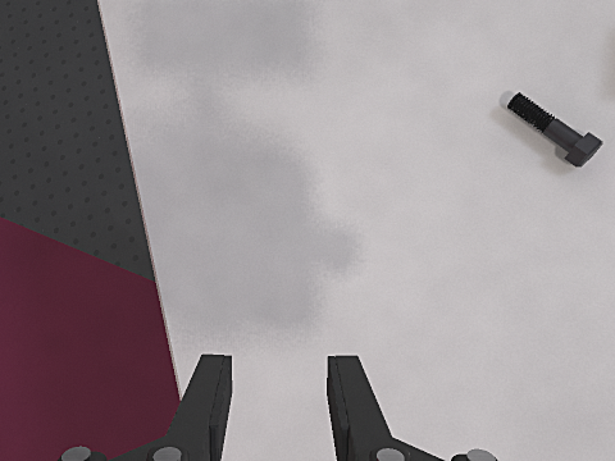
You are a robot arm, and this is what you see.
Find the distance between the bolt @ (556,131) and the camera. (Unit: cm) Digits only. Answer: 22
Give the depth of the spot at pixel (390,197) relative to the camera. (Unit: cm) Digits only. Answer: 24
Work out how far the spot at pixel (524,5) is from the camera's viewpoint. (Unit: cm) Digits only. Answer: 25
From where this photo was taken, how far away is the spot at pixel (57,3), in cm? Digits only. Answer: 154
